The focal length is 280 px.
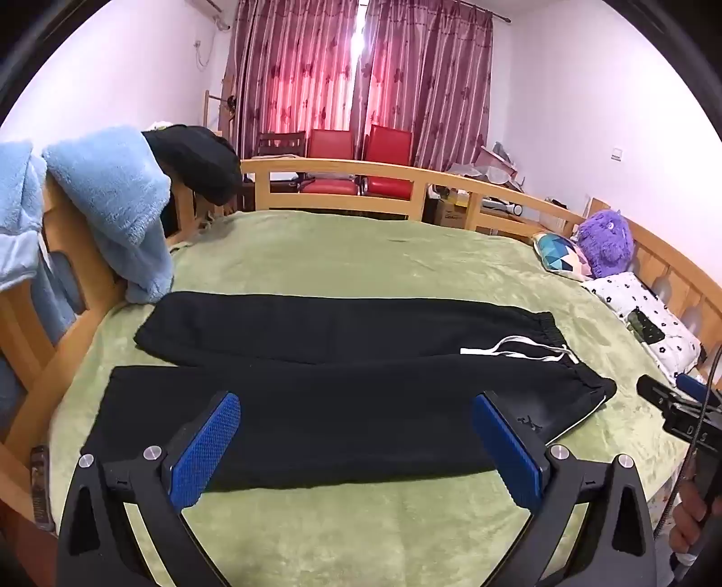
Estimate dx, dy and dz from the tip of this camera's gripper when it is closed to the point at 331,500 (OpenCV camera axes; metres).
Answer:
(-0.031, 0.178, 0.135)

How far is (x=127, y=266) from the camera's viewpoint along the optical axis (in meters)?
0.457

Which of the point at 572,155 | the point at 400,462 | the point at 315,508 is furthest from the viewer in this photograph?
the point at 572,155

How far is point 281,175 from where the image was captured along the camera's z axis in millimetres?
1701

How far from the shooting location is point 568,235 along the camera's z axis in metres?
1.179

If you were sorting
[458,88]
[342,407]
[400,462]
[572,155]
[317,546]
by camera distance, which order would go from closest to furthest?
[317,546] → [400,462] → [342,407] → [572,155] → [458,88]

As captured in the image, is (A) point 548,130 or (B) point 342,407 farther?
(A) point 548,130

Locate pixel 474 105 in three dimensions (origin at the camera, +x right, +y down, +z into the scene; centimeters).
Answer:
(106.7, -191.9, 185.8)

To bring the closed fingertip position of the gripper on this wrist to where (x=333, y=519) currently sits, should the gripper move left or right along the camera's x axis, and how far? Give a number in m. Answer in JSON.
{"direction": "left", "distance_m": 0.028}

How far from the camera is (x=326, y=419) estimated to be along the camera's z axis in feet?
1.145

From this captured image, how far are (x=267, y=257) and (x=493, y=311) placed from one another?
0.626 metres

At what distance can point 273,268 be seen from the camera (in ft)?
2.353

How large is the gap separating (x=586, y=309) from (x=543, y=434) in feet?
2.336

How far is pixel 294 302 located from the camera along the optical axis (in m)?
0.573

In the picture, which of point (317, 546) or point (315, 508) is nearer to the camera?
point (317, 546)

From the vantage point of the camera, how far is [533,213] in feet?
5.748

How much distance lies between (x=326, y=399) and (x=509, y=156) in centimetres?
248.7

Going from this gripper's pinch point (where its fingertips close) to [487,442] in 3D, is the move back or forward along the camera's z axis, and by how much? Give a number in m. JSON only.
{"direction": "back", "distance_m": 0.038}

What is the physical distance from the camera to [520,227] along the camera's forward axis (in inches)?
45.55

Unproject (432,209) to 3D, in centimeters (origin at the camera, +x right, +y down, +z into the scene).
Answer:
(54.2, -77.6, 190.4)

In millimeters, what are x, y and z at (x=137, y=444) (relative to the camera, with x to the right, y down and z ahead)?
(-297, 175, 252)

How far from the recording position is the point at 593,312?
0.734 m

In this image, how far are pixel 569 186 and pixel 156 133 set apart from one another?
217.3 cm

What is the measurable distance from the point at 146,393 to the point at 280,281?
16.50 inches

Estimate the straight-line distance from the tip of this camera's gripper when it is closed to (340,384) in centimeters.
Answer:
26.4

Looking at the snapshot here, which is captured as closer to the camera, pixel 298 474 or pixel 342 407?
pixel 298 474

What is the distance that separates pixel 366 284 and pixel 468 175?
67.85 inches
